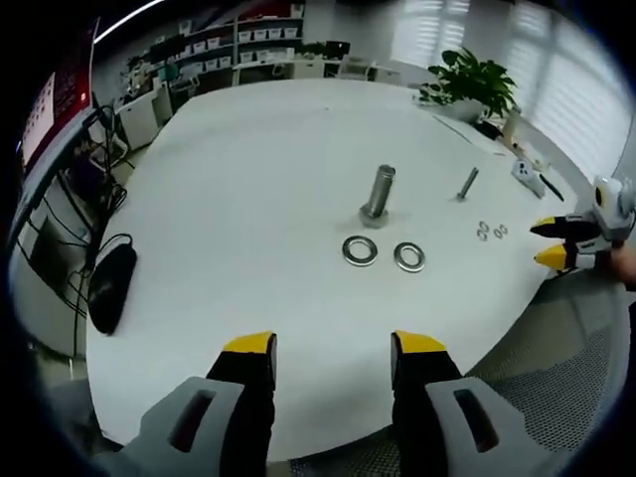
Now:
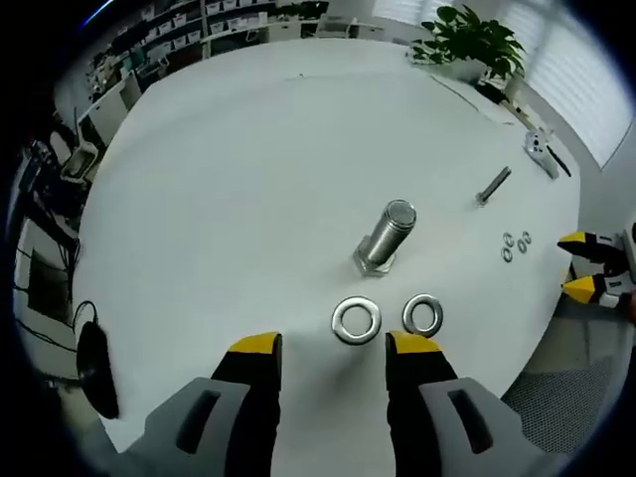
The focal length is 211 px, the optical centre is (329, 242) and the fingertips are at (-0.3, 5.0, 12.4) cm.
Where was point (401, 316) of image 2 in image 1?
[393, 252]
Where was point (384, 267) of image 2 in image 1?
[380, 220]
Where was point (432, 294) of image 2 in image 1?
[418, 244]
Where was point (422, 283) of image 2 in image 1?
[410, 236]
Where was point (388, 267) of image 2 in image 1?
[383, 219]
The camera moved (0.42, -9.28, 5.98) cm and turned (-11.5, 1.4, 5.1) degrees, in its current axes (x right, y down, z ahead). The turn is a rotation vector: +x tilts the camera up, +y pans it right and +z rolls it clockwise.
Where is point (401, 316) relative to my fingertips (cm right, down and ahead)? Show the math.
Same point in image 1: (393, 252)
Lens distortion: small
With the camera's turn undone = (393, 252) rotated by (11.5, -1.4, -5.1) degrees = (387, 204)
Shift in y = 204 - 316 = -112 px
Pixels from centre = 204 - 242 = -38 px
Depth = (focal length * move down - pixels from centre * move ahead) / shift = (211 * (-9.28) - (-38) * 5.98) / (-112) = (-1958.08 - (-227.24)) / (-112) = -1730.84 / (-112) = 15.5 cm
Right of the camera: about 5.8 cm
Down from the camera: about 5.9 cm
From the fingertips = (right, down, depth) - fingertips = (5.8, 5.9, 15.5) - (-0.3, 5.0, 12.4) = (6.1, 0.9, 3.1) cm
Between the fingers? no
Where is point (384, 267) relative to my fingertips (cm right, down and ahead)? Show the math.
Same point in image 1: (380, 220)
Lens distortion: small
With the camera's turn undone = (380, 220) rotated by (11.5, -1.4, -5.1) degrees = (373, 171)
Shift in y = 171 - 267 = -96 px
Pixels from centre = 171 - 242 = -71 px
Depth = (focal length * move down - pixels from centre * move ahead) / shift = (211 * (-9.28) - (-71) * 5.98) / (-96) = (-1958.08 - (-424.58)) / (-96) = -1533.5 / (-96) = 16.0 cm
Right of the camera = (x - centre x) * depth / focal length = (384 - 329) * 16.0 / 211 = 4.2 cm
Down from the camera = (y - centre y) * depth / focal length = (267 - 242) * 16.0 / 211 = 1.9 cm
From the fingertips = (right, down, depth) - fingertips = (4.2, 1.9, 16.0) - (-0.3, 5.0, 12.4) = (4.5, -3.1, 3.6) cm
Between the fingers? no
